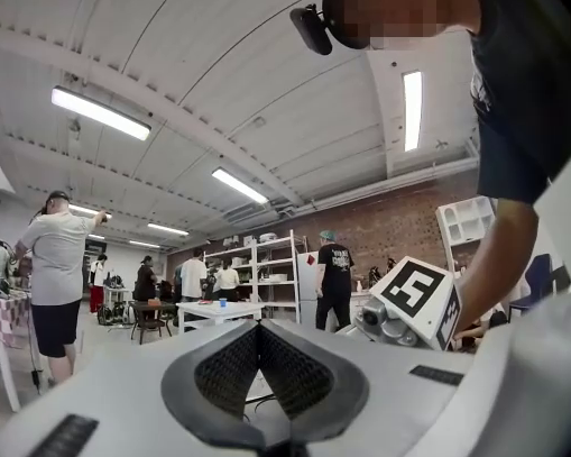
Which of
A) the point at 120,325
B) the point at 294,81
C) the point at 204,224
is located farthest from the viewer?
the point at 204,224

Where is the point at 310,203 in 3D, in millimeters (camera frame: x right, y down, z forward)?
(568, -563, 3876)

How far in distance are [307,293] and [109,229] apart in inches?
281.23

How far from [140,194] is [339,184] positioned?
4582 millimetres

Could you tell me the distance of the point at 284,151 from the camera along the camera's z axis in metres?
2.614

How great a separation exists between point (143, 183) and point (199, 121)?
6.843ft

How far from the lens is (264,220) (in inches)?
183.14

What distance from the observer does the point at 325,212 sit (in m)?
3.930

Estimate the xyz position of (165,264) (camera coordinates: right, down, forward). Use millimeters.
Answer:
(-4364, 1326, 5176)

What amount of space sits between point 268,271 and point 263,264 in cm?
51.8

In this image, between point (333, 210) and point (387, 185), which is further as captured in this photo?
point (333, 210)

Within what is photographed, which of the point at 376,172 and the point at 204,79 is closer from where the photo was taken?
the point at 204,79

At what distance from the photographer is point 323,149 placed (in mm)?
2671

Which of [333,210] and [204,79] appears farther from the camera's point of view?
[333,210]

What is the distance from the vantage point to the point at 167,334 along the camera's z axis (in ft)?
8.240

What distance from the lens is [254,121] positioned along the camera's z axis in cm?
201.5

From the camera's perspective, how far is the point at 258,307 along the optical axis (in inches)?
65.92

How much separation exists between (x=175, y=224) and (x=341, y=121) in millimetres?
5347

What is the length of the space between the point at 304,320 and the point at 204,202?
3.509 m

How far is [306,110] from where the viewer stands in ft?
6.396

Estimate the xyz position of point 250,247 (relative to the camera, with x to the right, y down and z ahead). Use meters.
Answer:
(-0.819, 0.455, 3.931)

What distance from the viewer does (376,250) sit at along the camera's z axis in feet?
10.619

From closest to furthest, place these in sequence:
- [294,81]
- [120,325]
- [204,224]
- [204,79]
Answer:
[204,79]
[294,81]
[120,325]
[204,224]
